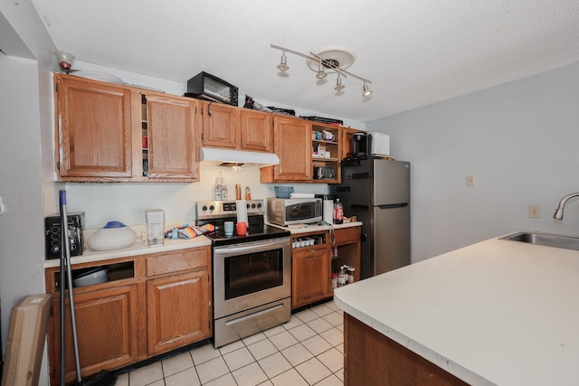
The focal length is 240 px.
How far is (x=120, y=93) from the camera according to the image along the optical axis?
1.82 meters

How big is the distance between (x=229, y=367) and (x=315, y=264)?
1187 mm

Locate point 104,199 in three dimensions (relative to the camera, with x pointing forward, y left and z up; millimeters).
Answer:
(2006, 1555, -53)

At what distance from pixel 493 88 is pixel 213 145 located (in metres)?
2.85

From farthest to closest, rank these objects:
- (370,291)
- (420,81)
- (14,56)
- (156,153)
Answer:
1. (420,81)
2. (156,153)
3. (14,56)
4. (370,291)

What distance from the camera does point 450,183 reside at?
2768 millimetres

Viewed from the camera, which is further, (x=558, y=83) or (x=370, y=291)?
(x=558, y=83)

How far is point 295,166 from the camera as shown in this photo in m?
2.70

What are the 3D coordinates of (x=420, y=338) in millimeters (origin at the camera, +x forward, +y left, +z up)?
(623, -341, -380)

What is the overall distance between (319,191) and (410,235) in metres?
1.33

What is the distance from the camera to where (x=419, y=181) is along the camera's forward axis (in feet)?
10.1

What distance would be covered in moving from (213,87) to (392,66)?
1.58 m

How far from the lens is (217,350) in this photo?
1.92m

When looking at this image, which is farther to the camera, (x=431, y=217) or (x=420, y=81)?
(x=431, y=217)

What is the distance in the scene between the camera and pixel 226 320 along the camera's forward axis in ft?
6.43

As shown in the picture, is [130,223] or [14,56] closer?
[14,56]

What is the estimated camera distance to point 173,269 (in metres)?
1.79

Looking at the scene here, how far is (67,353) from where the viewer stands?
1.49 meters

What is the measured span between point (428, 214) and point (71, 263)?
3431 millimetres

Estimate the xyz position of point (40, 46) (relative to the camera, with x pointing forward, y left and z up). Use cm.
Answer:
(144, 151, 89)

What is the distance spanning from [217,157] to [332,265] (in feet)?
6.69

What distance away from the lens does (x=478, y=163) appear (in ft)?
8.35

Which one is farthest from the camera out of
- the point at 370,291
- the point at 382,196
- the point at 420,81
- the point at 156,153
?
the point at 382,196
